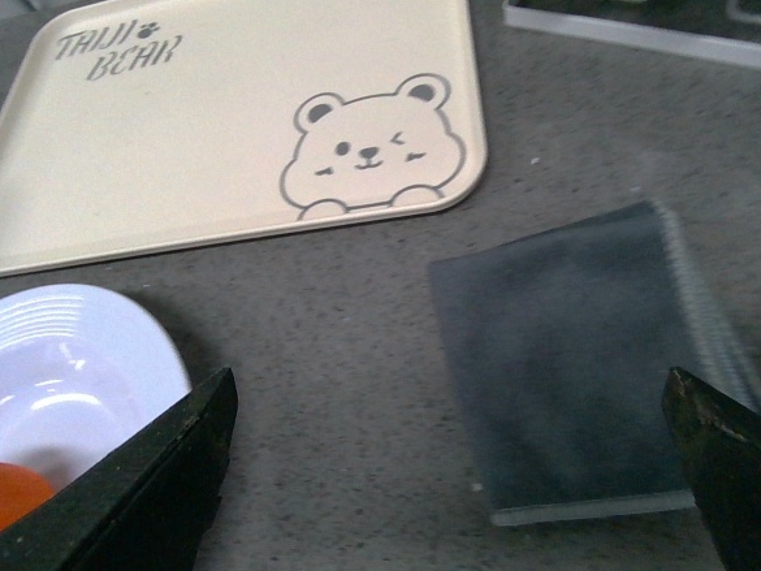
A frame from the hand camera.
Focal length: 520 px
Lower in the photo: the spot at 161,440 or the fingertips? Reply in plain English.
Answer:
The spot at 161,440 is lower in the photo.
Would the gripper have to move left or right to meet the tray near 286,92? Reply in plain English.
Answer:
Relative to my fingers, the tray near 286,92 is on my left.
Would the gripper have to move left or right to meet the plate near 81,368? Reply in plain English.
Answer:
Relative to my fingers, the plate near 81,368 is on my left.
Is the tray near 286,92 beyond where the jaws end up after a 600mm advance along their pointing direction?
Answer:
Nope.
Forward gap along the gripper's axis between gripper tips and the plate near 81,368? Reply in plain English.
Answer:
Along the tool axis, the plate near 81,368 sits beyond the tool tip by 14.5cm.
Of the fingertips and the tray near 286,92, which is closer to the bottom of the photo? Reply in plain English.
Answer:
The fingertips are closer to the bottom edge than the tray near 286,92.
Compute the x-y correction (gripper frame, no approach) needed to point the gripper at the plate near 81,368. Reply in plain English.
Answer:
The sideways and vertical offset from the gripper's axis to the plate near 81,368 is 18.7cm left and 12.6cm down.
